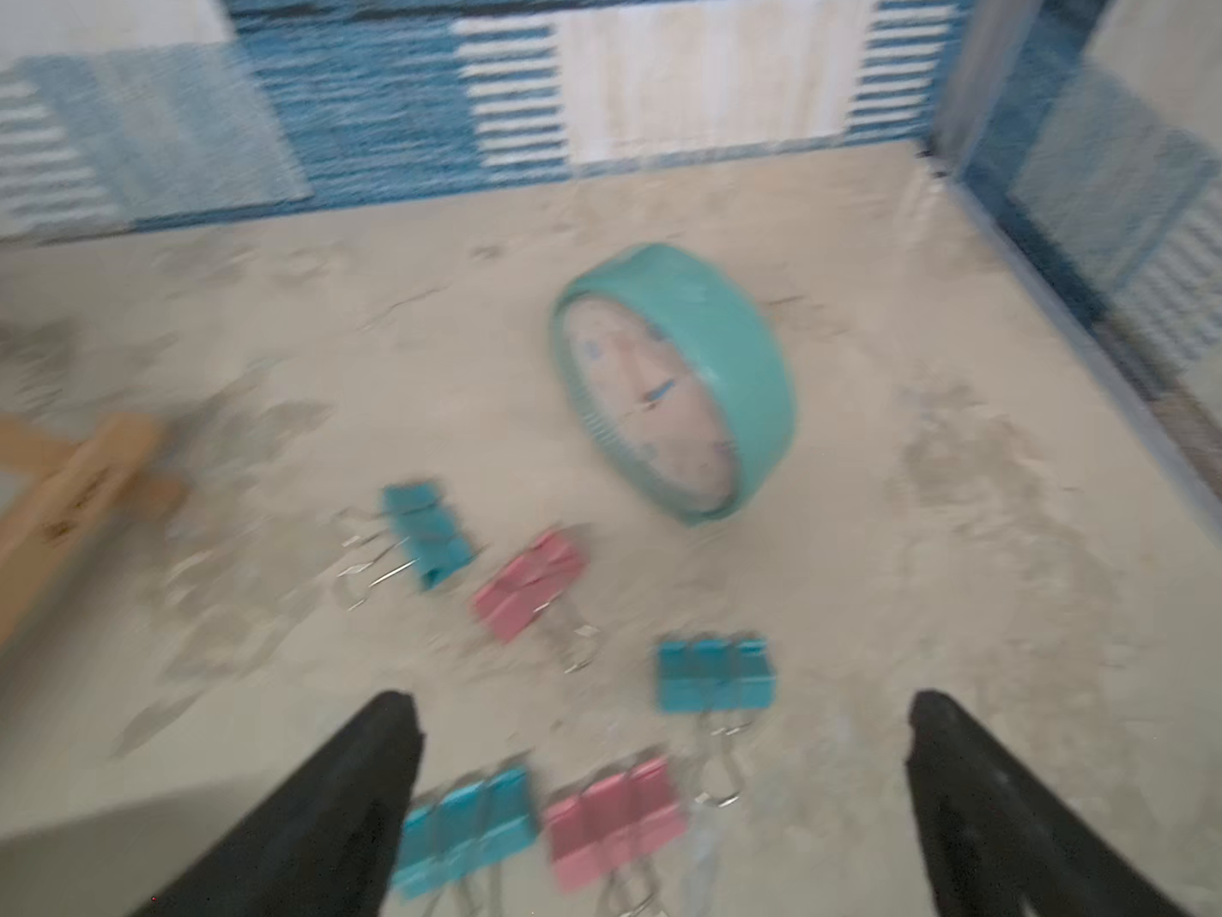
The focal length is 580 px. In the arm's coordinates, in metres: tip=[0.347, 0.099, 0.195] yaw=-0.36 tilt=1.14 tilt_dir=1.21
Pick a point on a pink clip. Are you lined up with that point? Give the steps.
Pink clip: pixel (618, 818)
Going straight down, the gripper lands at: (661, 829)
Gap right in the image ≈ -0.017 m
Gap up in the image ≈ 0.003 m
Image right, in the arm's axes = (cos(yaw), sin(yaw)) = (cos(-0.36), sin(-0.36)) = (0.936, -0.352)
Image up, in the arm's axes = (-sin(yaw), cos(yaw)) = (0.352, 0.936)
Move = gap right · image right + gap up · image up = -0.017 · (0.936, -0.352) + 0.003 · (0.352, 0.936) = (-0.015, 0.009) m
Target = tip + move = (0.347, 0.099) + (-0.015, 0.009) = (0.332, 0.108) m
Length of the move = √((-0.015)² + 0.009²) = 0.017 m
Lined up (within 0.02 m)? 0.017 < 0.02, so yes
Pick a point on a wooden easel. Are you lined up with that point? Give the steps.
Wooden easel: pixel (92, 475)
Going straight down, the gripper lands at: (661, 829)
Gap right in the image ≈ -0.254 m
Gap up in the image ≈ 0.114 m
Image right, in the arm's axes = (cos(yaw), sin(yaw)) = (cos(-0.36), sin(-0.36)) = (0.936, -0.352)
Image up, in the arm's axes = (-sin(yaw), cos(yaw)) = (0.352, 0.936)
Move = gap right · image right + gap up · image up = -0.254 · (0.936, -0.352) + 0.114 · (0.352, 0.936) = (-0.198, 0.196) m
Target = tip + move = (0.347, 0.099) + (-0.198, 0.196) = (0.149, 0.295) m
Length of the move = √((-0.198)² + 0.196²) = 0.279 m
Lined up (within 0.02 m)? 0.279 ≥ 0.02, so no
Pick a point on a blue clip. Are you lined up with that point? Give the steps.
Blue clip: pixel (463, 832)
Going straight down, the gripper lands at: (661, 829)
Gap right in the image ≈ -0.076 m
Gap up in the image ≈ -0.002 m
Image right, in the arm's axes = (cos(yaw), sin(yaw)) = (cos(-0.36), sin(-0.36)) = (0.936, -0.352)
Image up, in the arm's axes = (-sin(yaw), cos(yaw)) = (0.352, 0.936)
Move = gap right · image right + gap up · image up = -0.076 · (0.936, -0.352) + (-0.002) · (0.352, 0.936) = (-0.072, 0.025) m
Target = tip + move = (0.347, 0.099) + (-0.072, 0.025) = (0.275, 0.124) m
Length of the move = √((-0.072)² + 0.025²) = 0.076 m
Lined up (within 0.02 m)? 0.076 ≥ 0.02, so no
